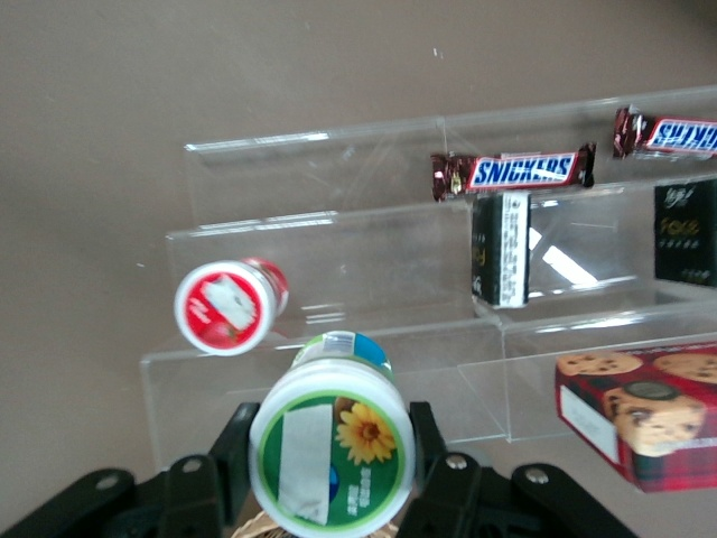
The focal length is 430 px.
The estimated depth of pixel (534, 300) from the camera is 0.40 metres.
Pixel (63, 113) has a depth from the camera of 0.40 metres.
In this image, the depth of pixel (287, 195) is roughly 0.41 metres.
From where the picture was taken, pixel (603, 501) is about 0.44 metres away.
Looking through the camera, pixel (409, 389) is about 0.28 metres away.
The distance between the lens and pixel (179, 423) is 0.28 metres.
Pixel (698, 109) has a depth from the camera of 0.41 metres.
